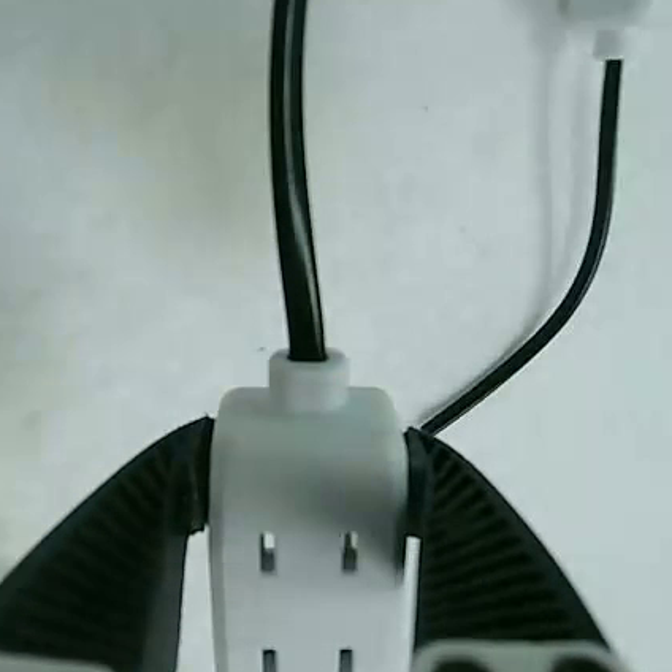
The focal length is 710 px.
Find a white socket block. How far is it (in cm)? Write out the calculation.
Pixel: (308, 534)
Edges: (209, 528), (405, 519)
Apparent size = sqrt((405 - 209)**2 + (528 - 519)**2) = 196 px
Real size ~ 3.2 cm
Distance = focal length * real size / apparent size = 710 * 3.2 / 196 = 11.6 cm
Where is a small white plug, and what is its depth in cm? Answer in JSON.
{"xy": [604, 3], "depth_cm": 18.7}
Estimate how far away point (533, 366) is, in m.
0.245
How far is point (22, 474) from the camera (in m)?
0.196
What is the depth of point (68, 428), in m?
0.195
